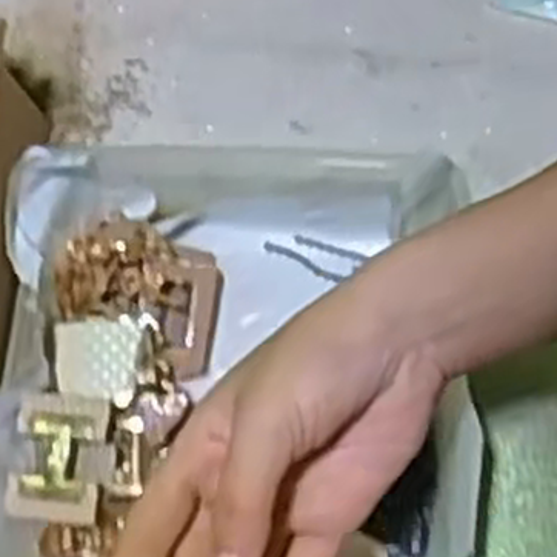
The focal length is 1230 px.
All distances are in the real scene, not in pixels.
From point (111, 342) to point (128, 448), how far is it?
0.157 ft

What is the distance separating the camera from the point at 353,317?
1.356 feet

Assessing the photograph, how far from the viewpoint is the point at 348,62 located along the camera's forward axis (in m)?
0.64

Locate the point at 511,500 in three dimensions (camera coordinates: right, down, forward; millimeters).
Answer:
(109, 104, 574)

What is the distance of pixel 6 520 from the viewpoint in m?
0.53

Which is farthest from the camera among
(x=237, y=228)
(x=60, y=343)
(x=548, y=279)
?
(x=237, y=228)

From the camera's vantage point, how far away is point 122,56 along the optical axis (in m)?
0.65

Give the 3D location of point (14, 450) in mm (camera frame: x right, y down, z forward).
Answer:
(-115, 74, 554)

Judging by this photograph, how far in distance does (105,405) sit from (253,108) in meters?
0.18

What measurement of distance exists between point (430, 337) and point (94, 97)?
29.9 centimetres

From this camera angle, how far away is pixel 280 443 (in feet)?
1.28

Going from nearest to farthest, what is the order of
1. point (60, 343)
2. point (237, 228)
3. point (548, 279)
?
point (548, 279), point (60, 343), point (237, 228)

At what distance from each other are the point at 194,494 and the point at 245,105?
0.892 ft

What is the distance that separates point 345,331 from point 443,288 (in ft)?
0.12

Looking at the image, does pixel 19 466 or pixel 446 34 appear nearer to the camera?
pixel 19 466

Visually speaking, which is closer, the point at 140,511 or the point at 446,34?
the point at 140,511

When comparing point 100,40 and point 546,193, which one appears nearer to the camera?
point 546,193

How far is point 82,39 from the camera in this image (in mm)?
651

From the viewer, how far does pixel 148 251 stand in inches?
22.50

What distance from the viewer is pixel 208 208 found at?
2.014ft

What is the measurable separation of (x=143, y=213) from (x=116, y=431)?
0.11 metres

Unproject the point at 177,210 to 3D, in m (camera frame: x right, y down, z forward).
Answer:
(-0.050, -0.034, 0.613)

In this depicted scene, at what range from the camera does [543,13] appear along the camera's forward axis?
2.080 ft
